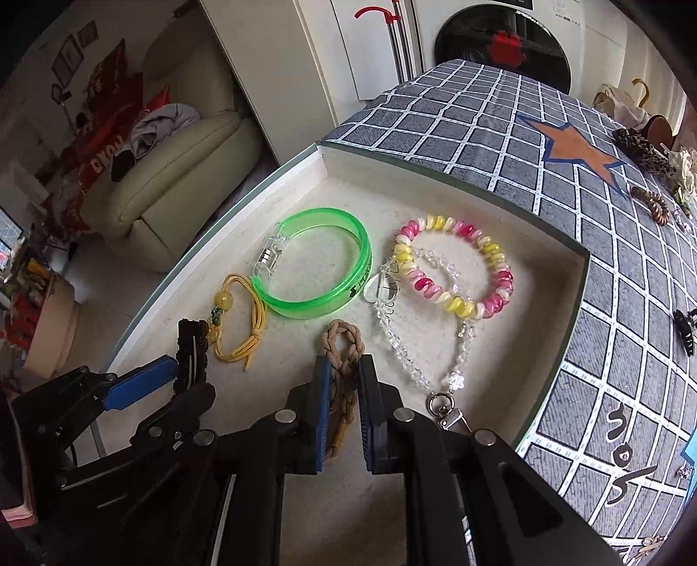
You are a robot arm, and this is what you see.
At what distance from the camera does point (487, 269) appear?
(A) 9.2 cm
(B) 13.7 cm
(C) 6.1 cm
B
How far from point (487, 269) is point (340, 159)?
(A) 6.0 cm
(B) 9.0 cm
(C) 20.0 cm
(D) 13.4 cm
D
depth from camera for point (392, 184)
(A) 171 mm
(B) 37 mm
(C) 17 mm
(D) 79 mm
A
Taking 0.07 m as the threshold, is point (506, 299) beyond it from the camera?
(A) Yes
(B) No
A
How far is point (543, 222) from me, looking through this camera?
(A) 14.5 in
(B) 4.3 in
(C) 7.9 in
B
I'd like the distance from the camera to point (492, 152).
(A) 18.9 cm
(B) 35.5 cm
A
